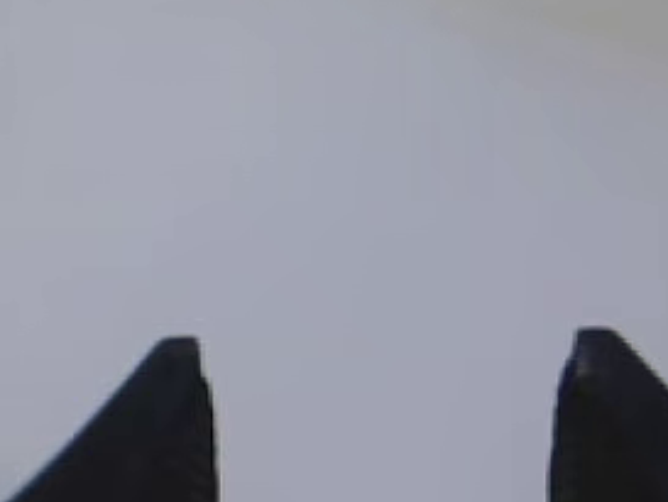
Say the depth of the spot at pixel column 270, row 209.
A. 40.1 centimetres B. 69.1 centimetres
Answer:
A.
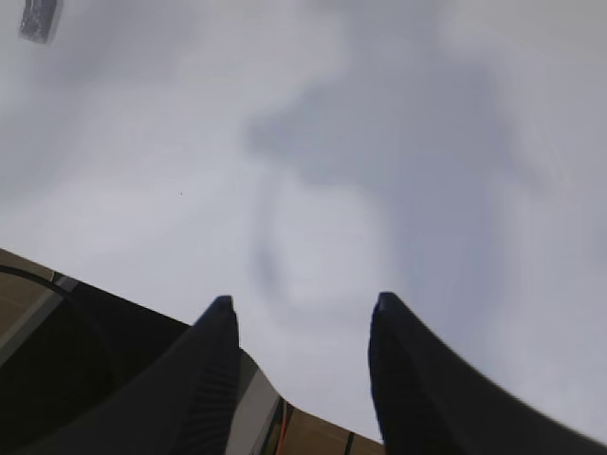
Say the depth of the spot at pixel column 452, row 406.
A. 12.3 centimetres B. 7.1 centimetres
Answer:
B.
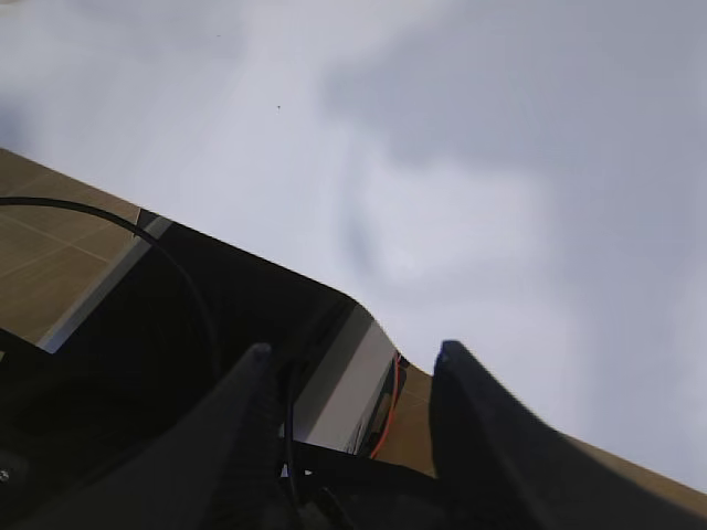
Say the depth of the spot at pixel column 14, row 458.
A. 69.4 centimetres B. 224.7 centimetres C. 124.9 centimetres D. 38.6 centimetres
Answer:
D.
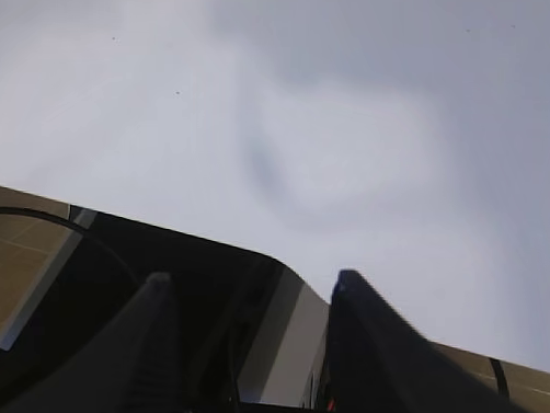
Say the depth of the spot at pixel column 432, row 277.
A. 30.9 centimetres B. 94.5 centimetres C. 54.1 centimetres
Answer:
A.
